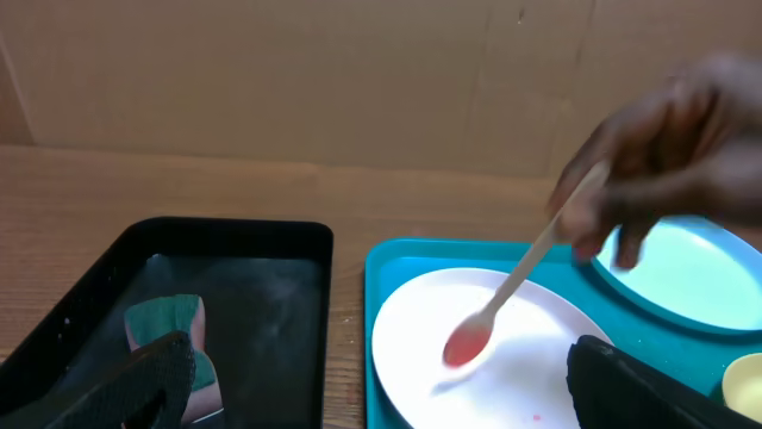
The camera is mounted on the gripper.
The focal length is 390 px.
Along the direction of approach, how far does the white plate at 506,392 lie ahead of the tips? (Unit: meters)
0.120 metres from the fingertips.
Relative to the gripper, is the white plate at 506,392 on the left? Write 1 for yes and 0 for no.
0
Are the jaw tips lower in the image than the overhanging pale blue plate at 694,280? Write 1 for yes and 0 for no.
1.
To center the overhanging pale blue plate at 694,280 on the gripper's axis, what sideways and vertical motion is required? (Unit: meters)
Shift 0.324 metres to the right and 0.164 metres down.
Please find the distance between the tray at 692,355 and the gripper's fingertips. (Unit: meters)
0.353 metres in a straight line.
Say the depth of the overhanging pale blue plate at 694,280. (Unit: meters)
It's roughly 0.399 metres from the lens.
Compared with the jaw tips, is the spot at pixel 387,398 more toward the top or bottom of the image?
The spot at pixel 387,398 is nearer the bottom of the image than the jaw tips.
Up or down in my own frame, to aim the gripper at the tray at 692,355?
For pointing at the tray at 692,355, the required vertical shift in gripper coordinates is down.
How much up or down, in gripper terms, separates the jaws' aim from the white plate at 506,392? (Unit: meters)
0.162 metres down relative to the gripper axis.
